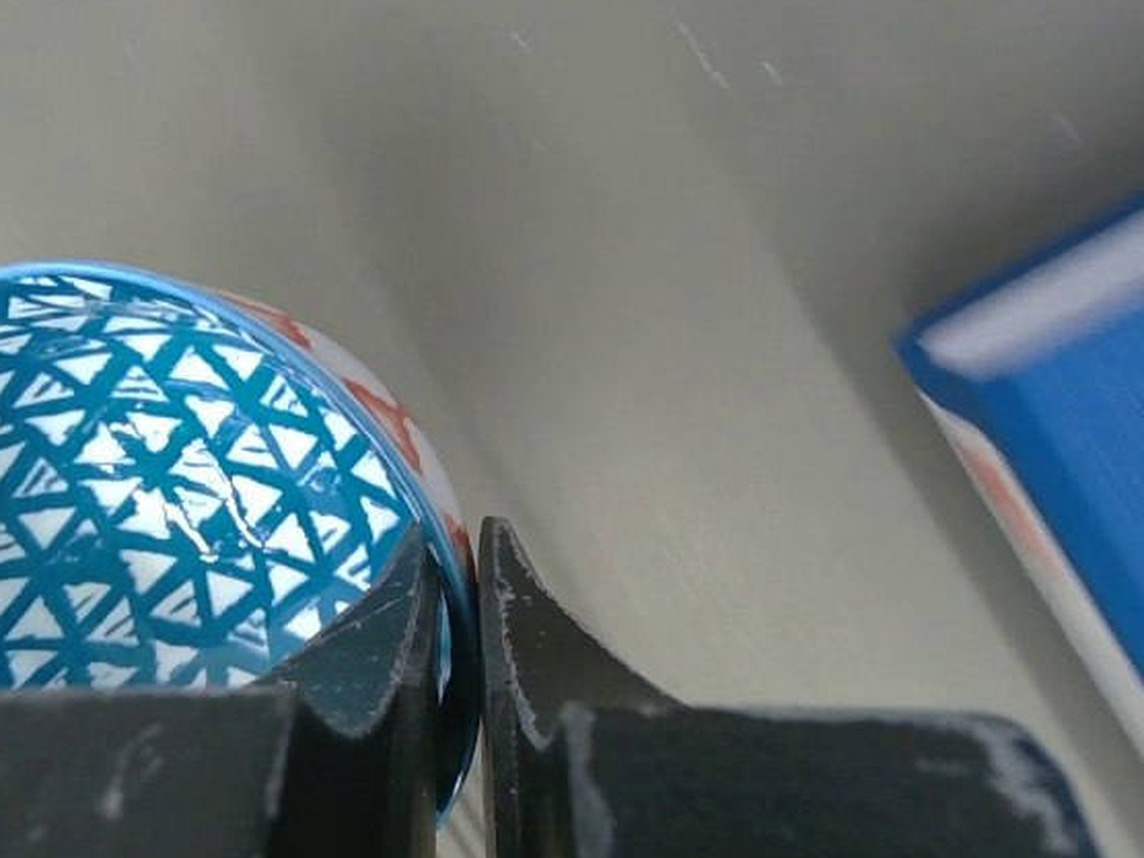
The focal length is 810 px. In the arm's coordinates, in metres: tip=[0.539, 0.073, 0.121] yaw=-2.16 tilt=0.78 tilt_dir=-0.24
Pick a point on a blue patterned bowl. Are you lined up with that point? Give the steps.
Blue patterned bowl: pixel (103, 484)
Going straight down, the gripper lands at: (570, 450)
Offset right in the image ≈ -0.076 m
Offset up in the image ≈ 0.004 m
Image right, in the arm's axes = (cos(yaw), sin(yaw)) = (cos(-2.16), sin(-2.16)) = (-0.556, -0.831)
Image up, in the arm's axes = (-sin(yaw), cos(yaw)) = (0.831, -0.556)
Move = offset right × image right + offset up × image up = -0.076 × (-0.556, -0.831) + 0.004 × (0.831, -0.556) = (0.046, 0.061) m
Target = tip + move = (0.539, 0.073) + (0.046, 0.061) = (0.585, 0.134) m
Length of the move = √(0.046² + 0.061²) = 0.076 m
Lined up (within 0.02 m)? 0.076 ≥ 0.02, so no
